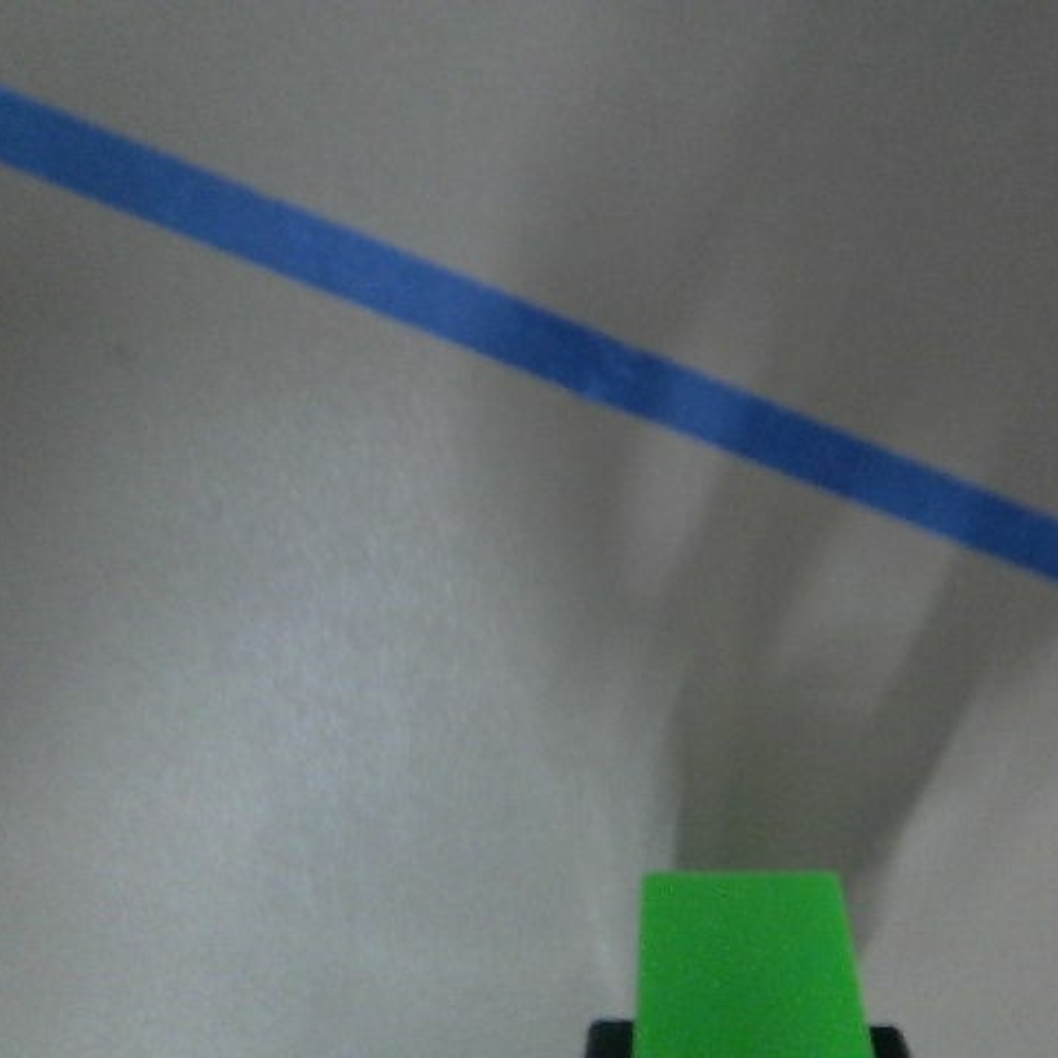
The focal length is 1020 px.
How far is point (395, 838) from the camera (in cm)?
18.7
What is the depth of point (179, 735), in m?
0.178
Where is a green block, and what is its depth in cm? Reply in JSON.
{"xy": [743, 953], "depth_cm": 14.5}
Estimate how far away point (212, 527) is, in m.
0.166
